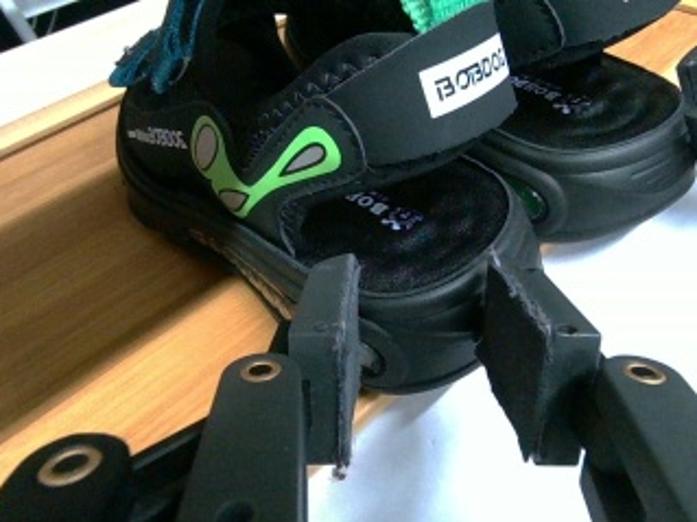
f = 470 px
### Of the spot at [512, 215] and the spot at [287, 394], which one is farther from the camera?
The spot at [512, 215].

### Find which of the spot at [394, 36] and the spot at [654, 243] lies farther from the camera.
The spot at [654, 243].

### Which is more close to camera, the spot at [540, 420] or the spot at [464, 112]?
The spot at [540, 420].

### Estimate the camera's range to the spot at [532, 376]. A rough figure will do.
About 72 millimeters.

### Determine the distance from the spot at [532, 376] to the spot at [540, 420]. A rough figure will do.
About 7 millimeters.

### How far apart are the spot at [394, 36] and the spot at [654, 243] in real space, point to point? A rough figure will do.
About 122 millimeters.

